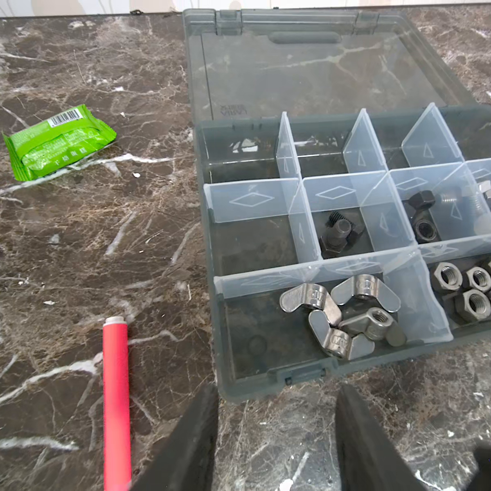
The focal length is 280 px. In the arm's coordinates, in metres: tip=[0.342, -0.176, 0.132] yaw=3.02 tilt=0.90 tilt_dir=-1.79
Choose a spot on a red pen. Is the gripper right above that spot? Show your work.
Red pen: at (116, 404)
Spot straight below the gripper: (258, 394)
Gap right in the image ≈ -0.092 m
Gap up in the image ≈ -0.006 m
Image right, in the arm's axes = (cos(yaw), sin(yaw)) = (cos(3.02), sin(3.02)) = (-0.993, 0.121)
Image up, in the arm's axes = (-sin(yaw), cos(yaw)) = (-0.121, -0.993)
Move = gap right × image right + gap up × image up = -0.092 × (-0.993, 0.121) + (-0.006) × (-0.121, -0.993) = (0.092, -0.005) m
Target = tip + move = (0.342, -0.176) + (0.092, -0.005) = (0.434, -0.181) m
Length of the move = √(0.092² + (-0.005)²) = 0.092 m
Lined up (within 0.02 m)? 0.092 ≥ 0.02, so no
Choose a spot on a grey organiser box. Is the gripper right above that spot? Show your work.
Grey organiser box: at (305, 377)
Spot straight below the gripper: (258, 394)
Gap right in the image ≈ 0.028 m
Gap up in the image ≈ 0.008 m
Image right, in the arm's axes = (cos(yaw), sin(yaw)) = (cos(3.02), sin(3.02)) = (-0.993, 0.121)
Image up, in the arm's axes = (-sin(yaw), cos(yaw)) = (-0.121, -0.993)
Move = gap right × image right + gap up × image up = 0.028 × (-0.993, 0.121) + 0.008 × (-0.121, -0.993) = (-0.029, -0.005) m
Target = tip + move = (0.342, -0.176) + (-0.029, -0.005) = (0.313, -0.181) m
Length of the move = √((-0.029)² + (-0.005)²) = 0.029 m
Lined up (within 0.02 m)? 0.029 ≥ 0.02, so no
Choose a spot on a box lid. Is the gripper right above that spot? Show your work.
Box lid: at (311, 64)
Spot straight below the gripper: (258, 394)
Gap right in the image ≈ 0.060 m
Gap up in the image ≈ 0.340 m
Image right, in the arm's axes = (cos(yaw), sin(yaw)) = (cos(3.02), sin(3.02)) = (-0.993, 0.121)
Image up, in the arm's axes = (-sin(yaw), cos(yaw)) = (-0.121, -0.993)
Move = gap right × image right + gap up × image up = 0.060 × (-0.993, 0.121) + 0.340 × (-0.121, -0.993) = (-0.101, -0.330) m
Target = tip + move = (0.342, -0.176) + (-0.101, -0.330) = (0.241, -0.506) m
Length of the move = √((-0.101)² + (-0.330)²) = 0.345 m
Lined up (within 0.02 m)? 0.345 ≥ 0.02, so no
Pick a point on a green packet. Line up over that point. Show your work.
Green packet: at (57, 142)
Spot straight below the gripper: (258, 394)
Gap right in the image ≈ -0.178 m
Gap up in the image ≈ 0.183 m
Image right, in the arm's axes = (cos(yaw), sin(yaw)) = (cos(3.02), sin(3.02)) = (-0.993, 0.121)
Image up, in the arm's axes = (-sin(yaw), cos(yaw)) = (-0.121, -0.993)
Move = gap right × image right + gap up × image up = -0.178 × (-0.993, 0.121) + 0.183 × (-0.121, -0.993) = (0.155, -0.203) m
Target = tip + move = (0.342, -0.176) + (0.155, -0.203) = (0.497, -0.379) m
Length of the move = √(0.155² + (-0.203)²) = 0.255 m
Lined up already (within 0.02 m)? 0.255 ≥ 0.02, so no
